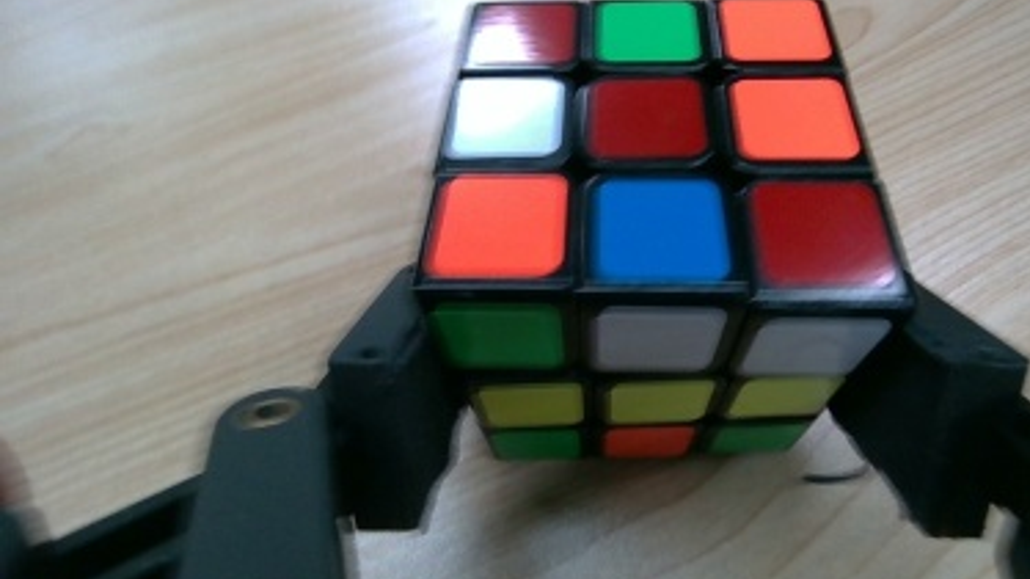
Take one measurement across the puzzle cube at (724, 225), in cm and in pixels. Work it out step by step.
Real size: about 5.3 cm
Edge pixels: (424, 233), (892, 222)
Apparent size = sqrt((892 - 424)^2 + (233 - 222)^2) = 468 px
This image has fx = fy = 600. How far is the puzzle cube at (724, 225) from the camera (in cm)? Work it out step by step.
Distance from the camera = focal length * real size / apparent size = 600 * 5.3 / 468 = 6.8 cm
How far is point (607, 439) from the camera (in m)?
0.098
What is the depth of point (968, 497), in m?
0.070
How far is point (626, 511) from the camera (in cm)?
10.6
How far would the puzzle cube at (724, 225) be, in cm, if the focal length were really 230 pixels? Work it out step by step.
Distance from the camera = focal length * real size / apparent size = 230 * 5.3 / 468 = 2.6 cm
